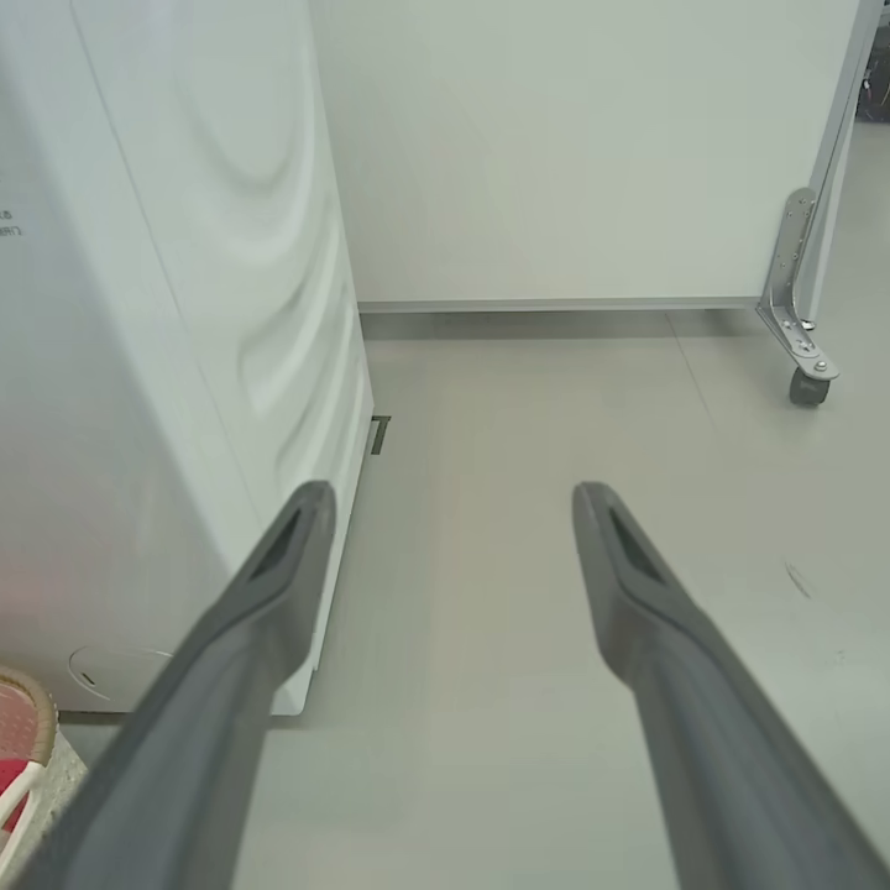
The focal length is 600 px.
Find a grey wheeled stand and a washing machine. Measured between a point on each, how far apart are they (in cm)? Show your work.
Grey wheeled stand: at (779, 300), depth ≈ 90.4 cm
Washing machine: at (4, 187), depth ≈ 22.9 cm
Offset across the image ≈ 72.2 cm
Depth offset = 90.4 - 22.9 = 67.5 cm
Total distance = sqrt(offset across the image^2 + depth offset^2) = sqrt(72.2^2 + 67.5^2) = 98.8 cm
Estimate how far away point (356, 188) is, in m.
0.835
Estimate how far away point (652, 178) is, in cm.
80.2
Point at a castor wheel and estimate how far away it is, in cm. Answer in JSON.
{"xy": [806, 391], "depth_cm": 80.7}
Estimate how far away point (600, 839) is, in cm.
45.2
